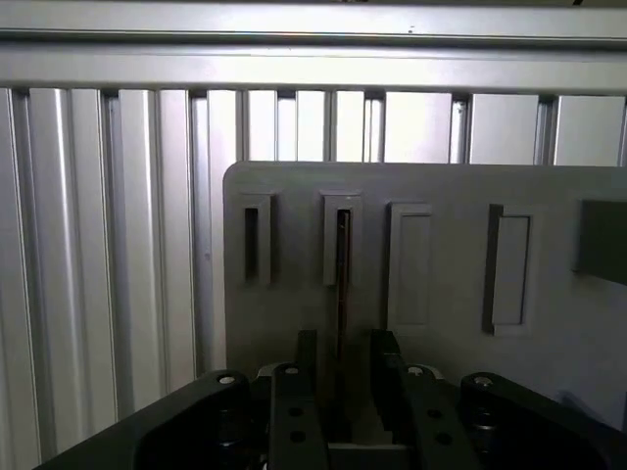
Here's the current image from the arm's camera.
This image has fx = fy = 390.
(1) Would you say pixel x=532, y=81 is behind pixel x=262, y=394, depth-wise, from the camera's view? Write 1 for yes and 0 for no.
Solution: 1
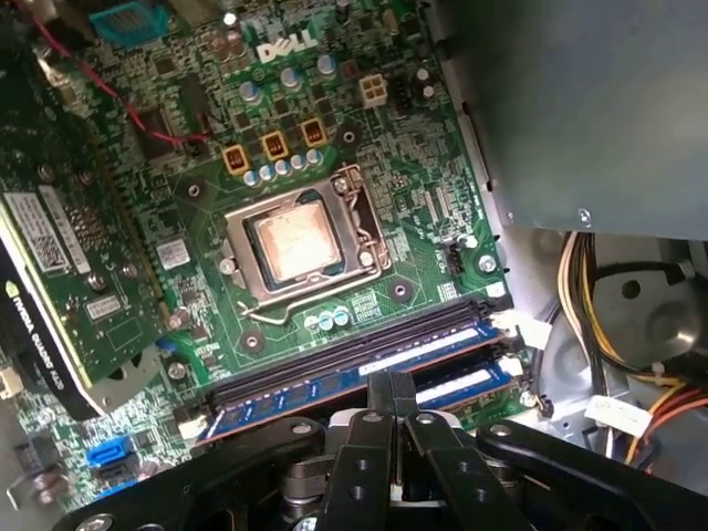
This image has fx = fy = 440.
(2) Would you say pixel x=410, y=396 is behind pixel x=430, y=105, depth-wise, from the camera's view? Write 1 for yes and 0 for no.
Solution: 0
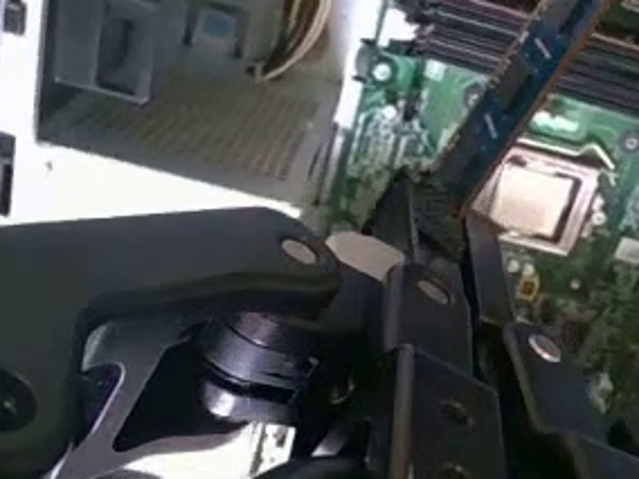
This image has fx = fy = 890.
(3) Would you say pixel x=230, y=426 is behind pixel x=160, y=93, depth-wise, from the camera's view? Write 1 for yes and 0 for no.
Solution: 0
